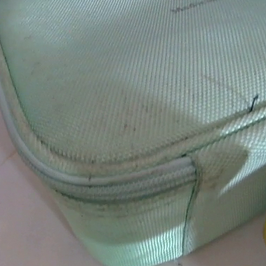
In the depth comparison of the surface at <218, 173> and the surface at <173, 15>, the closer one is the surface at <218, 173>.
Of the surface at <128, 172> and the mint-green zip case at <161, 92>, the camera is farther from the mint-green zip case at <161, 92>.
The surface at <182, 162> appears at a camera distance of 3.4 inches.
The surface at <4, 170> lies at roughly 7.8 inches from the camera.
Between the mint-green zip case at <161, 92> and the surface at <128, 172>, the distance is 1.5 inches.
